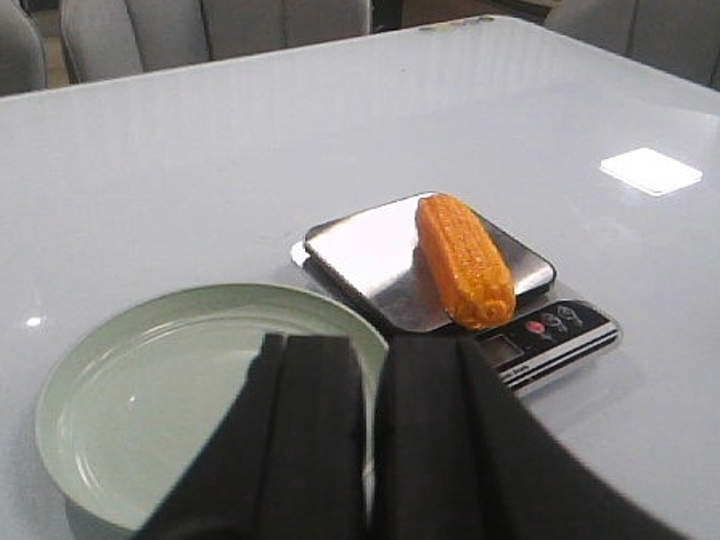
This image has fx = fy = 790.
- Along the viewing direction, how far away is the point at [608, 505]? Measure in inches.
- 2.9 in, roughly.
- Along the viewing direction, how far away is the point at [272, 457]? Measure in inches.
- 3.4 in, roughly.
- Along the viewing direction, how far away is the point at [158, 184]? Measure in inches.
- 27.5 in, roughly.
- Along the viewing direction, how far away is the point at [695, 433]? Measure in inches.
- 18.6 in, roughly.
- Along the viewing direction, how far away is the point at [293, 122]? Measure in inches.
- 32.3 in, roughly.
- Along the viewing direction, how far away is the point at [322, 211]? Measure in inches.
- 26.3 in, roughly.
